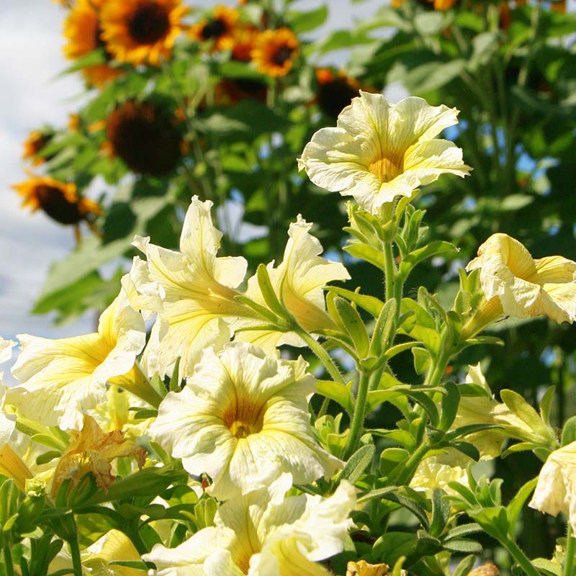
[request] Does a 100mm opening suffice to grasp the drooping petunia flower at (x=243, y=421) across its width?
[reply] yes
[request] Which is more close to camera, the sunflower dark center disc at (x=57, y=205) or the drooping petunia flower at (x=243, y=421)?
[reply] the drooping petunia flower
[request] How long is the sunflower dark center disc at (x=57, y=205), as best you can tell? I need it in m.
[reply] roughly 0.058m
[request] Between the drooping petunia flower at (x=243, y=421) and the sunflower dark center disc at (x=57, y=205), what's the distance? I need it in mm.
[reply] roughly 838mm
